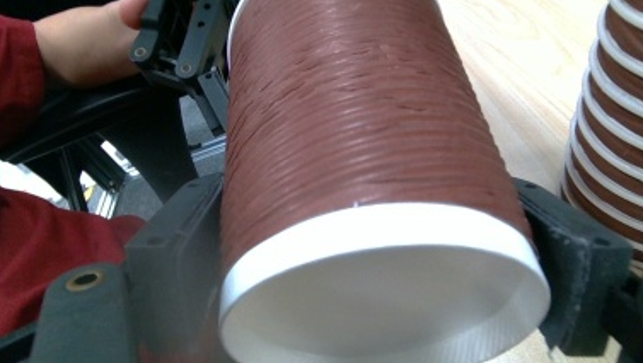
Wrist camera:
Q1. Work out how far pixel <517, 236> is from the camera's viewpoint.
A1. about 61mm

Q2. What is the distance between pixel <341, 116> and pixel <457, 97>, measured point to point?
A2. about 25mm

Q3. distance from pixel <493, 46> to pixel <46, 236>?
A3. about 408mm

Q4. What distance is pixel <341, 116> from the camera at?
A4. about 65mm

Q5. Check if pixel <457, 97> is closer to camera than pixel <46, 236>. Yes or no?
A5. yes

